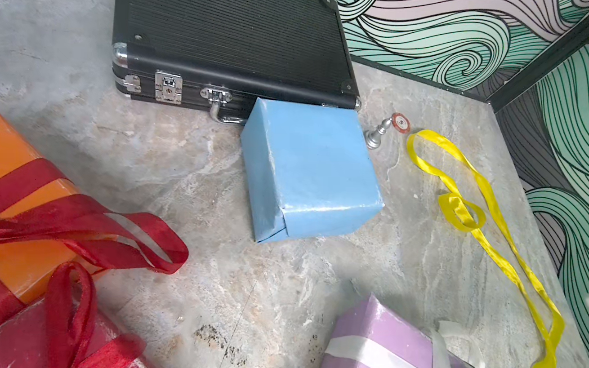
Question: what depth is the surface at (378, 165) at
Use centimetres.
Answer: 48.7 cm

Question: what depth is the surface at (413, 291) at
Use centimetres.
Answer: 40.1 cm

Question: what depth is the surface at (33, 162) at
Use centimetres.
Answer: 23.4 cm

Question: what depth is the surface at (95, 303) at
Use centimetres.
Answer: 20.3 cm

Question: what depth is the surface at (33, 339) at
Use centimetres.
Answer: 18.6 cm

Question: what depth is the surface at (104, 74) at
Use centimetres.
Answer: 38.0 cm

